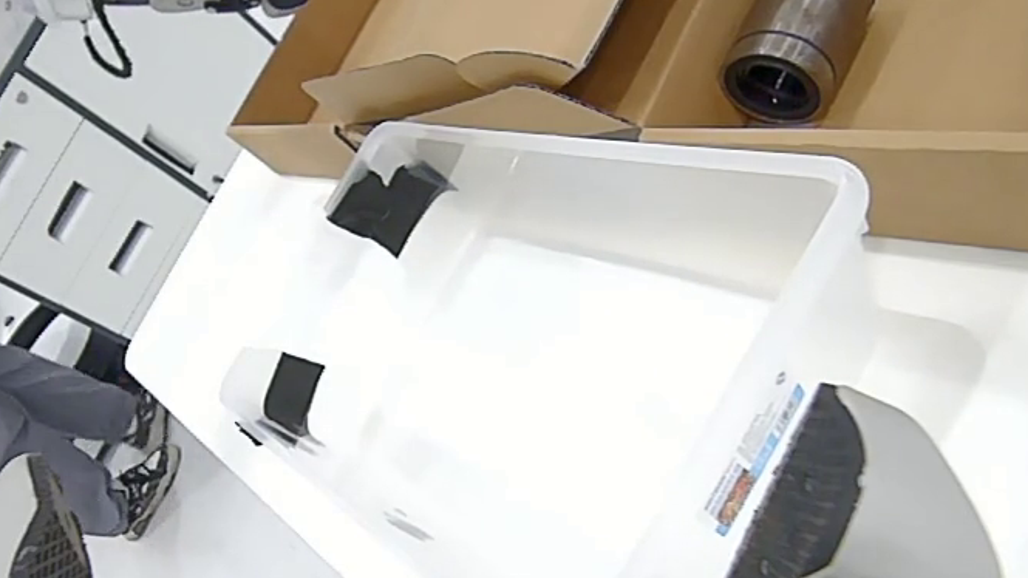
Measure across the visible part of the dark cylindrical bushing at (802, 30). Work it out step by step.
Actual size ≈ 5.5 cm
Edges: (753, 6), (855, 57)
Apparent size = √((855 - 753)² + (57 - 6)²) = 114 px
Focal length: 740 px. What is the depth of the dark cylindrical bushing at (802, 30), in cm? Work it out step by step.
Depth = focal length · actual size / apparent size = 740 · 5.5 / 114 = 35.7 cm
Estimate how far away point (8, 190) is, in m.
1.39
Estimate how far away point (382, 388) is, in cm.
50.8
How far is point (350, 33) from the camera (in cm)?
74.1
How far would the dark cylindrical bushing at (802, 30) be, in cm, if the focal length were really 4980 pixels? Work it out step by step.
Depth = focal length · actual size / apparent size = 4980 · 5.5 / 114 = 240.3 cm
